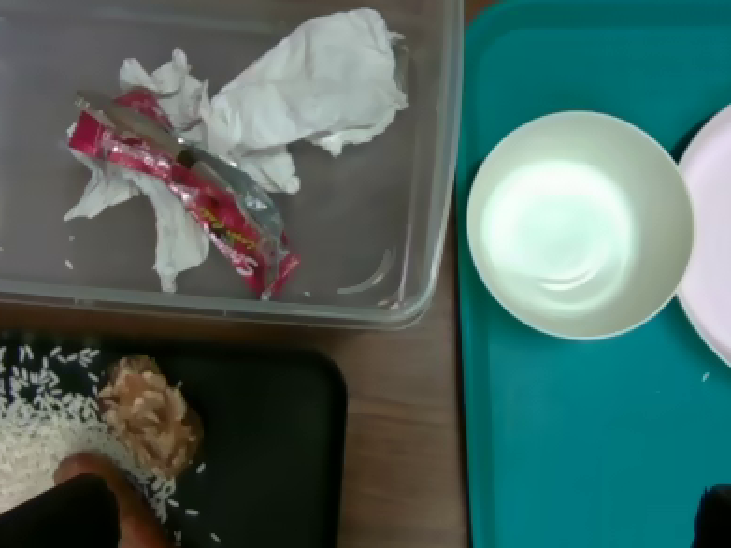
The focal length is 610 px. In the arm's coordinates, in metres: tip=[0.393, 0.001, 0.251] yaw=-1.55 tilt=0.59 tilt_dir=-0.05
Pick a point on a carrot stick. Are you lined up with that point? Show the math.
Carrot stick: pixel (163, 545)
Where the gripper would land: (383, 409)
Gap right in the image ≈ -0.116 m
Gap up in the image ≈ -0.073 m
Image right, in the arm's axes = (cos(yaw), sin(yaw)) = (cos(-1.55), sin(-1.55)) = (0.021, -1.000)
Image up, in the arm's axes = (-sin(yaw), cos(yaw)) = (1.000, 0.021)
Move = gap right × image right + gap up × image up = -0.116 × (0.021, -1.000) + (-0.073) × (1.000, 0.021) = (-0.075, 0.114) m
Goal = tip + move = (0.393, 0.001) + (-0.075, 0.114) = (0.318, 0.115) m
Distance to move = √((-0.075)² + 0.114²) = 0.136 m
Lined up (within 0.02 m)? 0.136 ≥ 0.02, so no
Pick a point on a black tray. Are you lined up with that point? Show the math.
Black tray: pixel (275, 421)
Where the gripper would land: (383, 409)
Gap right in the image ≈ -0.061 m
Gap up in the image ≈ -0.008 m
Image right, in the arm's axes = (cos(yaw), sin(yaw)) = (cos(-1.55), sin(-1.55)) = (0.021, -1.000)
Image up, in the arm's axes = (-sin(yaw), cos(yaw)) = (1.000, 0.021)
Move = gap right × image right + gap up × image up = -0.061 × (0.021, -1.000) + (-0.008) × (1.000, 0.021) = (-0.009, 0.061) m
Goal = tip + move = (0.393, 0.001) + (-0.009, 0.061) = (0.384, 0.062) m
Distance to move = √((-0.009)² + 0.061²) = 0.062 m
Lined up (within 0.02 m)? 0.062 ≥ 0.02, so no
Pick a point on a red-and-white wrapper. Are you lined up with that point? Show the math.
Red-and-white wrapper: pixel (199, 199)
Where the gripper would land: (383, 409)
Gap right in the image ≈ -0.102 m
Gap up in the image ≈ 0.112 m
Image right, in the arm's axes = (cos(yaw), sin(yaw)) = (cos(-1.55), sin(-1.55)) = (0.021, -1.000)
Image up, in the arm's axes = (-sin(yaw), cos(yaw)) = (1.000, 0.021)
Move = gap right × image right + gap up × image up = -0.102 × (0.021, -1.000) + 0.112 × (1.000, 0.021) = (0.110, 0.104) m
Goal = tip + move = (0.393, 0.001) + (0.110, 0.104) = (0.503, 0.105) m
Distance to move = √(0.110² + 0.104²) = 0.151 m
Lined up (within 0.02 m)? 0.151 ≥ 0.02, so no
